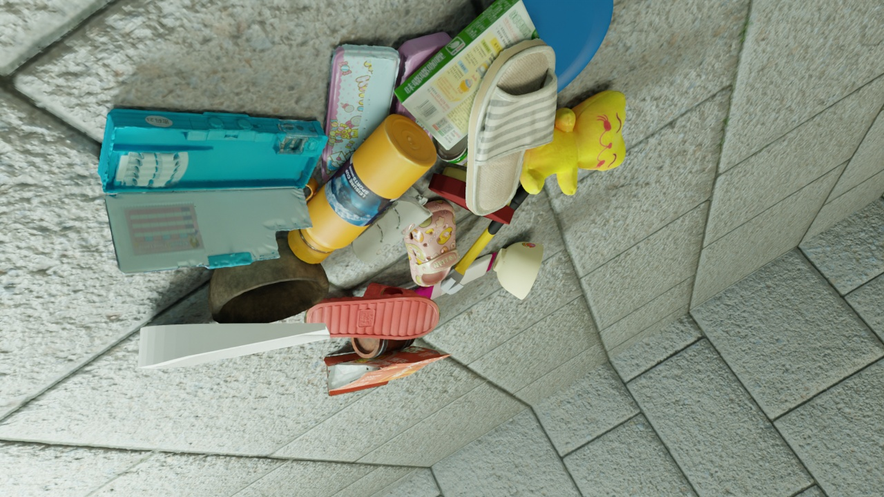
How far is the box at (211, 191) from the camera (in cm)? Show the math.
Edge pixels: (97, 169), (314, 169)
Physical span across the line of sight: about 23.7 cm
Span in the image = 314 - 97 = 217 px
Focal length: about 630 px
Distance = focal length * physical span / span in the image = 630 * 23.7 / 217 = 68.8 cm
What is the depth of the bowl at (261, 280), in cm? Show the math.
Edge pixels: (216, 322), (319, 264)
Physical span across the line of sight: about 16.4 cm
Span in the image = sqrt((319 - 216)^2 + (322 - 264)^2) = 118 px
Distance = focal length * physical span / span in the image = 630 * 16.4 / 118 = 87.6 cm
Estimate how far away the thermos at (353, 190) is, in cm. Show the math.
Edge pixels: (295, 255), (422, 128)
Physical span across the line of sight: about 22.3 cm
Span in the image = sqrt((422 - 295)^2 + (255 - 128)^2) = 180 px
Distance = focal length * physical span / span in the image = 630 * 22.3 / 180 = 78.0 cm
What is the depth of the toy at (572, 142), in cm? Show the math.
Edge pixels: (519, 180), (625, 112)
Physical span across the line of sight: about 19.2 cm
Span in the image = sqrt((625 - 519)^2 + (180 - 112)^2) = 126 px
Distance = focal length * physical span / span in the image = 630 * 19.2 / 126 = 96.0 cm
